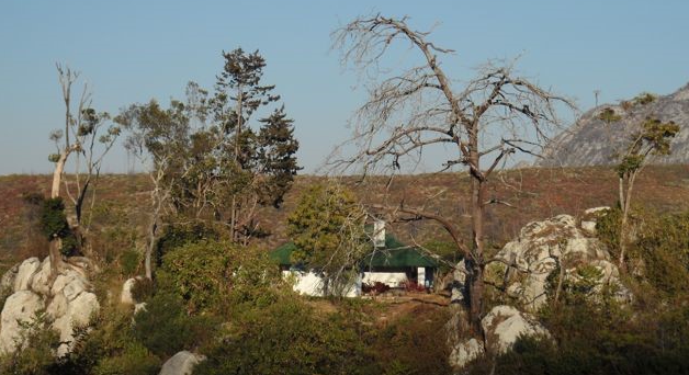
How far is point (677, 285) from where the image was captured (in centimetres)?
2156

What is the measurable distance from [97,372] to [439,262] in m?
15.9

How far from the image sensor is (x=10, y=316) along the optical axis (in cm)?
2912

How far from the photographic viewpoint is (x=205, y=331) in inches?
955

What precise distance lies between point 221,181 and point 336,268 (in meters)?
11.8

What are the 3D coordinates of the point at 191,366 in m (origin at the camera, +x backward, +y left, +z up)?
(-20.84, 4.32, -5.07)

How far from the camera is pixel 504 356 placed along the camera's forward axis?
1777cm

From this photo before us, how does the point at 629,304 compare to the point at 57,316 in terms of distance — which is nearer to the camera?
the point at 629,304

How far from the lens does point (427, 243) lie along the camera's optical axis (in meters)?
38.0

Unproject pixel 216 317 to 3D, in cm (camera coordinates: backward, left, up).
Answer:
(-2604, 451, -459)

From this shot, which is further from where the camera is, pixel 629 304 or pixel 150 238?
pixel 150 238

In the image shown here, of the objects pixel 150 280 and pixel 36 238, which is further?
pixel 36 238

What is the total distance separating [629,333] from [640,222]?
8.65 metres

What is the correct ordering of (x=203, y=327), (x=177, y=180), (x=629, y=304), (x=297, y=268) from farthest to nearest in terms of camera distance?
(x=177, y=180) → (x=297, y=268) → (x=203, y=327) → (x=629, y=304)

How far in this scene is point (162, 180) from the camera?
43.0 m

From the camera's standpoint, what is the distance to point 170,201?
40.0 m

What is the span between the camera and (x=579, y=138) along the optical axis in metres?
20.6

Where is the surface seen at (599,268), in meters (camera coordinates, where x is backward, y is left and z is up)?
(-22.84, -7.91, -2.50)

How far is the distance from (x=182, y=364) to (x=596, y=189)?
64.3 metres

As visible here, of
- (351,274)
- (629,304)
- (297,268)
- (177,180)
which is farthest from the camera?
(177,180)

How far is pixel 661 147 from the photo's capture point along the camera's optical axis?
92.0ft

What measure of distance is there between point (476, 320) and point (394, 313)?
7.11 m

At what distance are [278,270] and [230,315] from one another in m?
3.72
